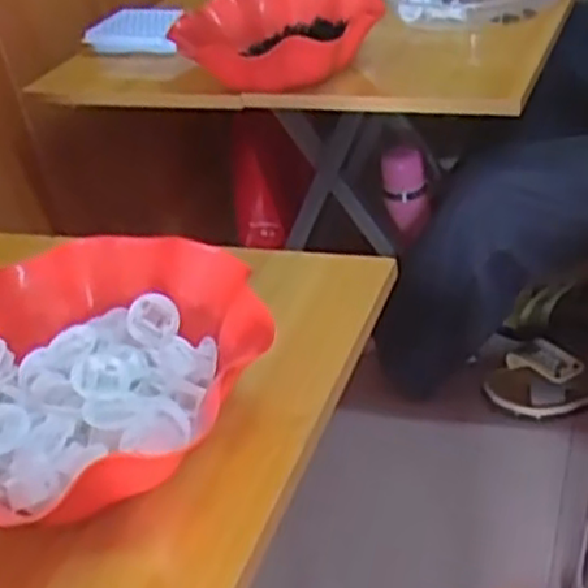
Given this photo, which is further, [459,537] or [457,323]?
[457,323]

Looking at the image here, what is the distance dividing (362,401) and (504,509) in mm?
234

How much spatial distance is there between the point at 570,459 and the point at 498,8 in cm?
55.0

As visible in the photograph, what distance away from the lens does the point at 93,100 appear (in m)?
1.004

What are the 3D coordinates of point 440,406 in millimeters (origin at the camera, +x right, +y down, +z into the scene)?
(197, 151, 1178)

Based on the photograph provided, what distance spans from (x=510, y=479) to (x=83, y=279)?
0.681 metres

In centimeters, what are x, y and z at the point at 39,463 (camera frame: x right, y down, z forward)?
(-12.5, 8.3, 44.5)

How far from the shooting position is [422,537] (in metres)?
1.043

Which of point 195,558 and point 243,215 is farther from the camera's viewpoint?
point 243,215

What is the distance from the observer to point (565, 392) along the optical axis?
113.0cm

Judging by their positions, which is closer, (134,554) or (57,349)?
(134,554)

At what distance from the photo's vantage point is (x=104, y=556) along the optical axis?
45.4 centimetres

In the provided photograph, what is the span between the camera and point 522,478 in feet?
3.530

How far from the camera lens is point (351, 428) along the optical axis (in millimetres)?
1128

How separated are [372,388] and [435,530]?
212 mm

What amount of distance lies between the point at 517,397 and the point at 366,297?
21.48 inches

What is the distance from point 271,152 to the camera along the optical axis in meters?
1.436

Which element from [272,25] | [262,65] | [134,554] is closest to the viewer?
[134,554]

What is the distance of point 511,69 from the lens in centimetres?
105.6

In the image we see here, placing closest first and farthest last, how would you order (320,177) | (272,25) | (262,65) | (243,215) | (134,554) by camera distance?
1. (134,554)
2. (262,65)
3. (272,25)
4. (320,177)
5. (243,215)

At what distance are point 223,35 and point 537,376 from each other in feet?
1.946

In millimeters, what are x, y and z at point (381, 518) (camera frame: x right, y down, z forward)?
(105, 267, 1055)

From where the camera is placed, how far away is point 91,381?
50.5 centimetres
